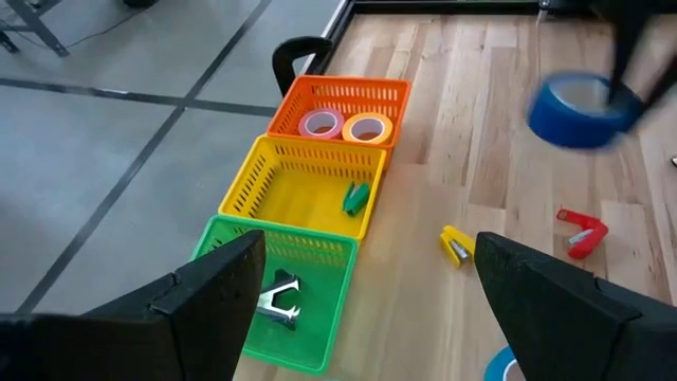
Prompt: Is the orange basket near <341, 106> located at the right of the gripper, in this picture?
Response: No

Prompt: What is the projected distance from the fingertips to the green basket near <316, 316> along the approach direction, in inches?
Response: 6.6 in.

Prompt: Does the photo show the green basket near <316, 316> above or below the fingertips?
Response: In the photo, the green basket near <316, 316> is below the fingertips.

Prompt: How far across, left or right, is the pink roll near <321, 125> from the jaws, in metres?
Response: 0.038 m to the left or so.

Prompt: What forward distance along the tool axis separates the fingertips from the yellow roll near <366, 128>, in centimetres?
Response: 34.2 cm from the fingertips.

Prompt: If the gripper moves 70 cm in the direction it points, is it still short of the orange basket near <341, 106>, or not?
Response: No

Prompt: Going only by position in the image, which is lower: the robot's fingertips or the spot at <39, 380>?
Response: In the image, the spot at <39, 380> appears lower than the robot's fingertips.

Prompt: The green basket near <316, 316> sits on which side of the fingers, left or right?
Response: Left, no doubt.

